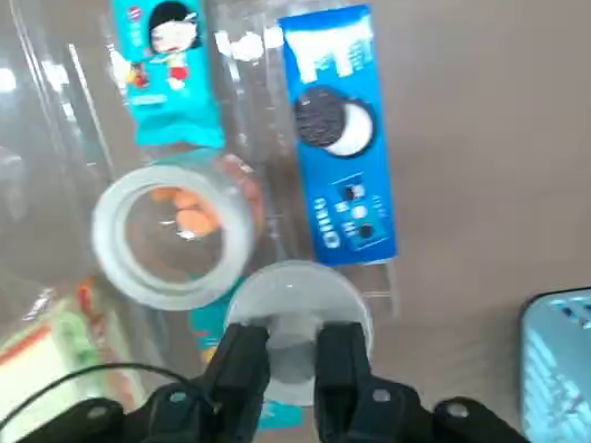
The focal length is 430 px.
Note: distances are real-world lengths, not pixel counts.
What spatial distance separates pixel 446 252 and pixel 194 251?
0.260 meters

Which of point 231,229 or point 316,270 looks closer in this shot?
point 316,270

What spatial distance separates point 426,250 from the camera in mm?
401

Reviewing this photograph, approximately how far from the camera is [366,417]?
0.095 m

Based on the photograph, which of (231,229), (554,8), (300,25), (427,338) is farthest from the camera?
(427,338)

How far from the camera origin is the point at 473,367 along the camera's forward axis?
17.15 inches

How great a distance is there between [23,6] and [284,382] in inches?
14.60

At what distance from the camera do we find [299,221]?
39.6 cm

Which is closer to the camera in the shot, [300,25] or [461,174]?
[300,25]

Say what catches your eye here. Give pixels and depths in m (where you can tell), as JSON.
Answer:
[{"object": "blue cookie packet", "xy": [336, 131], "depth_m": 0.290}, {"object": "metal lid", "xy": [297, 299], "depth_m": 0.162}, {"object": "glass cookie jar", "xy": [174, 238]}]

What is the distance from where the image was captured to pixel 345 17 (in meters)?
0.269

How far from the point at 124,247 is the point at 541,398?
1.228 feet

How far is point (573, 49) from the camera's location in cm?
34.3

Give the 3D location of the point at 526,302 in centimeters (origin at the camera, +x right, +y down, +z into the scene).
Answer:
(22.8, 8.0, 41.2)

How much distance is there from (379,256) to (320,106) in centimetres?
11.5

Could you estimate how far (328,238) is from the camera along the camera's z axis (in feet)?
1.023

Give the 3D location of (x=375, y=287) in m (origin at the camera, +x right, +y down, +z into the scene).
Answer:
(0.077, 0.063, 0.413)

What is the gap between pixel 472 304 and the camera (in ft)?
1.361
